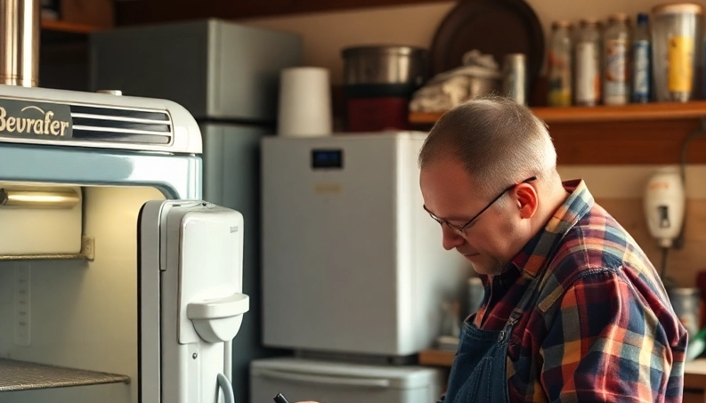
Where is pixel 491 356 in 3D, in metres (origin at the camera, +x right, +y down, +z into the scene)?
(0.24, 0.26, 2.13)

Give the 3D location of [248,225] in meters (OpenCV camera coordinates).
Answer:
(-0.36, 0.08, 4.23)

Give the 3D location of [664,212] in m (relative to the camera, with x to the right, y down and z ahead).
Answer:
(0.94, 0.03, 3.83)

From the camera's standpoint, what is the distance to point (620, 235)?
6.79 feet

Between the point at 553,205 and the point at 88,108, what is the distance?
3.01ft

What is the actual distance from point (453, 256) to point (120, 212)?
1.71 metres

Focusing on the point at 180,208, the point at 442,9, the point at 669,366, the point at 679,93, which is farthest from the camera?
the point at 442,9

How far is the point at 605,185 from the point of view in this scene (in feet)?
13.3

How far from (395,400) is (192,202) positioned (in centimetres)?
147

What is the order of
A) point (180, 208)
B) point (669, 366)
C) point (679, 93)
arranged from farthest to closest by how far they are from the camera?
point (679, 93) > point (180, 208) > point (669, 366)

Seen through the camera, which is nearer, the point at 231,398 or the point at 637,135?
the point at 231,398

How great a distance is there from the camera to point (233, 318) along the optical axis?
2438 millimetres

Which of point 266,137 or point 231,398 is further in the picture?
point 266,137

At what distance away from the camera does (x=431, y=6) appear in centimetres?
440

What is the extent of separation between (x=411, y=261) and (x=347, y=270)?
212 millimetres

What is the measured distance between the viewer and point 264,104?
4.37m

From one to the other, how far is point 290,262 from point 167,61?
2.67 feet

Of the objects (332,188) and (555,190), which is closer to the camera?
(555,190)

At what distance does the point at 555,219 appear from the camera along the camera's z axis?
208cm

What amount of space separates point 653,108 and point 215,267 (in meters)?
1.75

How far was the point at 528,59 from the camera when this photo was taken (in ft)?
13.7

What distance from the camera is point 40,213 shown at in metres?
2.67

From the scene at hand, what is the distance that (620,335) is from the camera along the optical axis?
1.91 meters
